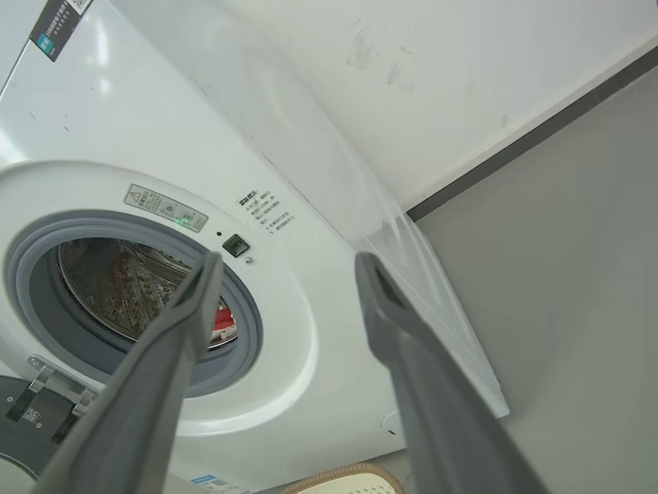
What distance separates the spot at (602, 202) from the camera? 26.5 inches
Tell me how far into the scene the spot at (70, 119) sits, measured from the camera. 9.9 inches
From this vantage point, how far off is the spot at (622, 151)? 28.1 inches
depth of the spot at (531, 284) 26.0 inches
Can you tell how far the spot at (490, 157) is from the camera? 35.3 inches
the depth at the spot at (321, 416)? 20.0 inches
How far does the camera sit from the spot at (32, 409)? 17.1 inches
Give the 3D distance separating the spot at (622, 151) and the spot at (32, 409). 44.3 inches
